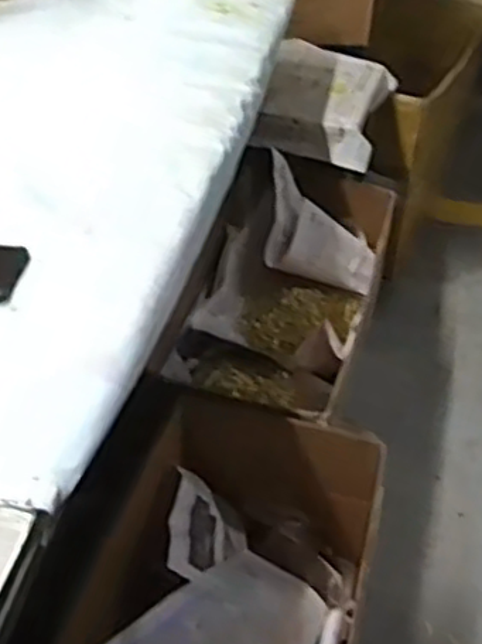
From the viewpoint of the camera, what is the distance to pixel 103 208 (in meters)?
0.888

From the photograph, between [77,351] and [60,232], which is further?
[60,232]

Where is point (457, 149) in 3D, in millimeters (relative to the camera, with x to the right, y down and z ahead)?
(701, -558, 2559)

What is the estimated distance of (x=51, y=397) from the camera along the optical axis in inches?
26.97

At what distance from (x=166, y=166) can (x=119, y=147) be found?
7.3cm

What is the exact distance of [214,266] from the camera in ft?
4.723

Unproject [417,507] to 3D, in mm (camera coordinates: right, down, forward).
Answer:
(307, 322, 1362)

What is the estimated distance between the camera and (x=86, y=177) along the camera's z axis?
3.082 ft

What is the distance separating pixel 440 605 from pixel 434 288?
2.693 feet

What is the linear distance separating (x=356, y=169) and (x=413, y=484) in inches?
23.11

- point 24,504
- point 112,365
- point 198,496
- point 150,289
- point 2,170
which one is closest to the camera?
point 24,504

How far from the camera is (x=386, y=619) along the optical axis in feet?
4.101

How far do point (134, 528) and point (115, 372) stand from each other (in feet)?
1.222

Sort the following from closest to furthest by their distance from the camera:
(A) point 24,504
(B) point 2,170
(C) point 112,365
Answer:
(A) point 24,504, (C) point 112,365, (B) point 2,170

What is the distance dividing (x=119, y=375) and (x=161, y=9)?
2.717ft

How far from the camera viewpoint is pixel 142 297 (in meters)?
0.773

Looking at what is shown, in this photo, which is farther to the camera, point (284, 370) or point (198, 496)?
point (284, 370)

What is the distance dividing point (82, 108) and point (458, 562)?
41.88 inches

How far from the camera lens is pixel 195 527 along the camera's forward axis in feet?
3.406

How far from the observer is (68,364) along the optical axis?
0.714 metres

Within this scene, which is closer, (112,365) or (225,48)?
(112,365)

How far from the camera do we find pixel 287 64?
1.647 metres

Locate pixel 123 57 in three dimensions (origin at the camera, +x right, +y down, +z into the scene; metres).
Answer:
(-0.164, -0.377, 1.188)
